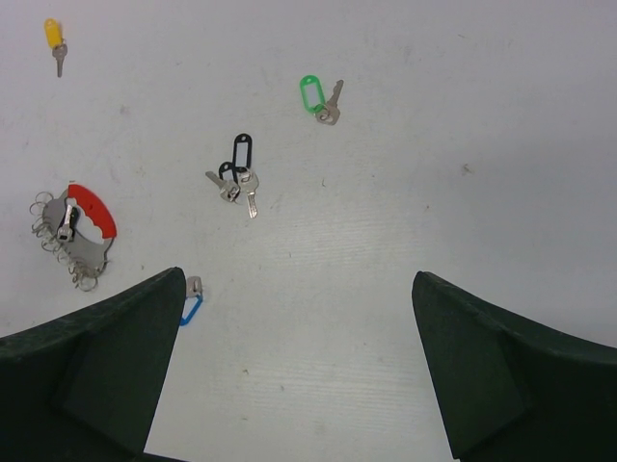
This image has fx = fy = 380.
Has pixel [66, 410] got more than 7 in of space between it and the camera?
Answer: no
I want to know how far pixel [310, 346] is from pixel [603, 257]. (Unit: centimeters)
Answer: 27.9
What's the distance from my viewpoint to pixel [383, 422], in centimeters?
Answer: 36.5
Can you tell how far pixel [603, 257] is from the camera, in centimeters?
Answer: 32.2
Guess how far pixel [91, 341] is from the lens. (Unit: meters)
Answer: 0.082
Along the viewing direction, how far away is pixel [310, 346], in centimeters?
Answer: 39.8
